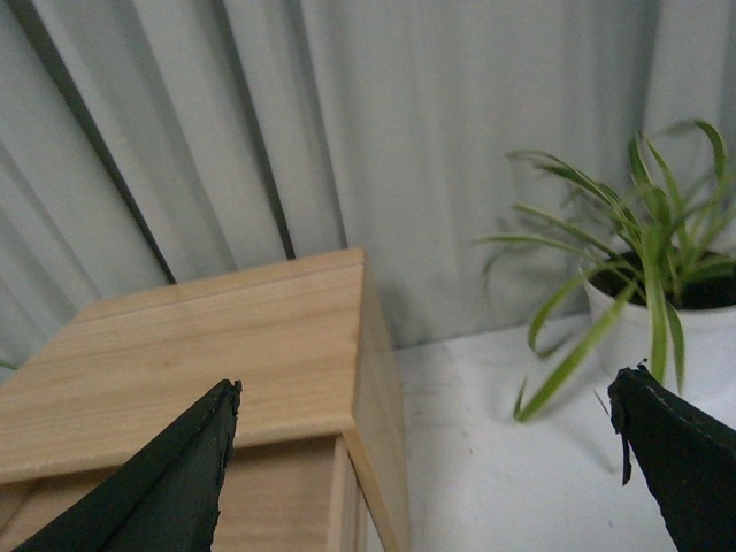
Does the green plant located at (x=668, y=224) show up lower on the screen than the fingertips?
No
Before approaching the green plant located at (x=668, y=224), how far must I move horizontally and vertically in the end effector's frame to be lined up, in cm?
Right 27.6 cm / down 10.0 cm
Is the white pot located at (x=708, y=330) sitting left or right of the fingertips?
Right
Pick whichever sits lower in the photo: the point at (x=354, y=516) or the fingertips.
The point at (x=354, y=516)
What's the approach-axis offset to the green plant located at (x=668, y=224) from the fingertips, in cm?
Roughly 32.6 cm
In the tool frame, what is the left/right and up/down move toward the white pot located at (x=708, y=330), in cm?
Right 30.2 cm / down 17.6 cm
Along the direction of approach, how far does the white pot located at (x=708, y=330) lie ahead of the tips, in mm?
Roughly 261 mm
